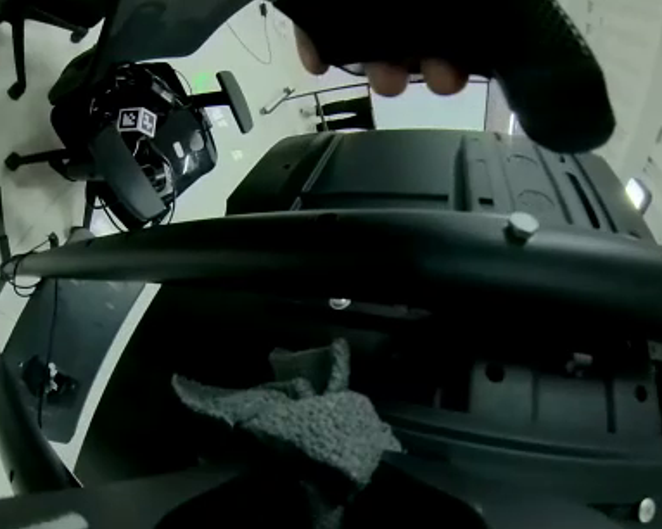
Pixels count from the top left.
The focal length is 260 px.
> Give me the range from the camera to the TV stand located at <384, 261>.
Approx. 12.4 centimeters
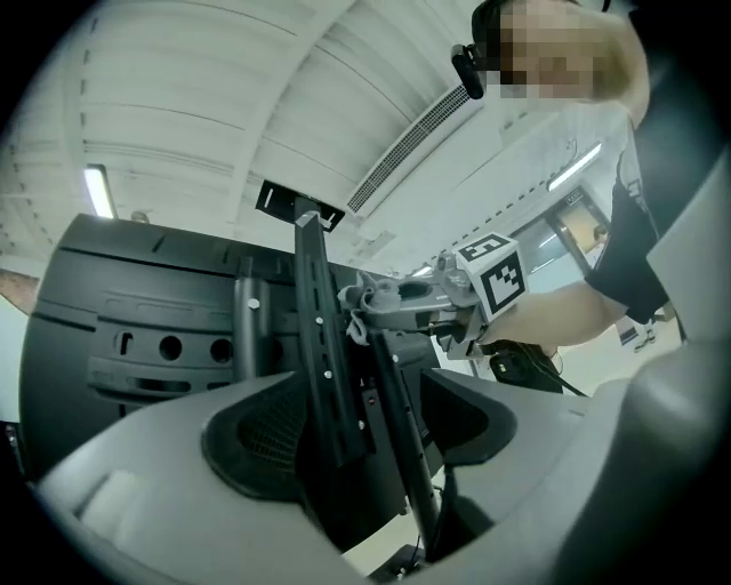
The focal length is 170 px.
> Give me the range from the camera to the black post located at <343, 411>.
Approx. 23.5 centimeters
